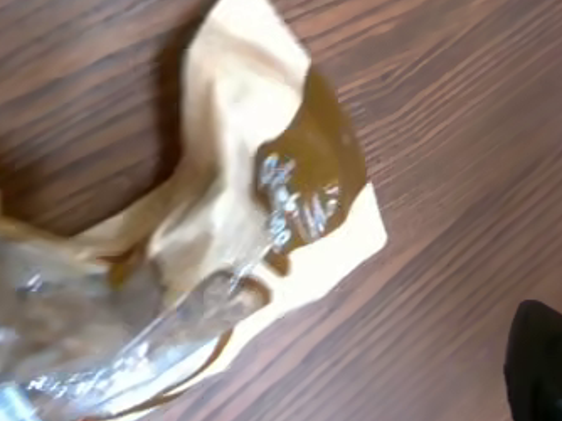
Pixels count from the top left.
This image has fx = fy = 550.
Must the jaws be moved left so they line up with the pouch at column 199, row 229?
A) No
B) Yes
B) Yes
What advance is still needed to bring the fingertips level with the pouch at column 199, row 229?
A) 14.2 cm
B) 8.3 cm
B) 8.3 cm
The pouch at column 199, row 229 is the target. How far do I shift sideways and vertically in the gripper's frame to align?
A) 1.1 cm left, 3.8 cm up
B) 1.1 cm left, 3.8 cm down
B) 1.1 cm left, 3.8 cm down
